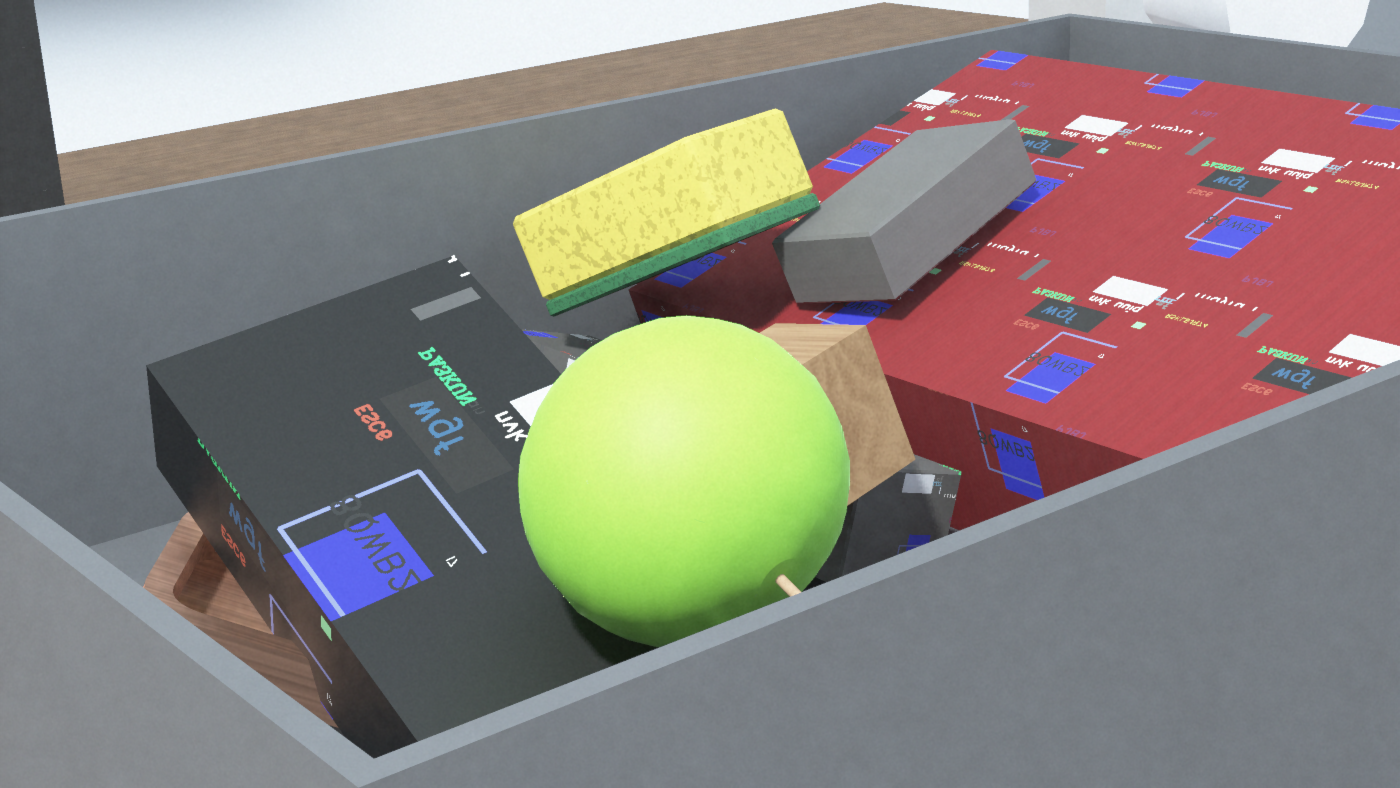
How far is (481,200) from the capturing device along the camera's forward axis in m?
0.756

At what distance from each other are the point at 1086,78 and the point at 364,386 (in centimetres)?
38.4

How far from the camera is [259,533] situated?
1.610 feet

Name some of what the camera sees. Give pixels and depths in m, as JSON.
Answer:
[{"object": "block", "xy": [905, 213], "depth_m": 0.672}]

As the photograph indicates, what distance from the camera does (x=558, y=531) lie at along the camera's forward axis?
436mm

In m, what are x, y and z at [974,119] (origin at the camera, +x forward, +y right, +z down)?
(0.796, 0.108, -0.108)

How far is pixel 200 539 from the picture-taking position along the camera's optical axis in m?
0.535

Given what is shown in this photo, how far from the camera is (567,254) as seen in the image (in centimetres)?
70.2

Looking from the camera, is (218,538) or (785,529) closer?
(785,529)

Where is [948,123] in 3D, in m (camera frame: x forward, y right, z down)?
(0.800, 0.099, -0.107)

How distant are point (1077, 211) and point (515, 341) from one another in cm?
25.1

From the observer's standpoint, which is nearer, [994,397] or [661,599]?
[661,599]

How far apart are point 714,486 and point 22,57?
2599mm

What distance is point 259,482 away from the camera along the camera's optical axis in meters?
0.497

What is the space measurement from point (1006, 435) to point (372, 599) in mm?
227

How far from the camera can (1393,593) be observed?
469 mm

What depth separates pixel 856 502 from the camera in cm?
59.8

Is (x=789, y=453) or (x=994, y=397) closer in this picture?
(x=789, y=453)
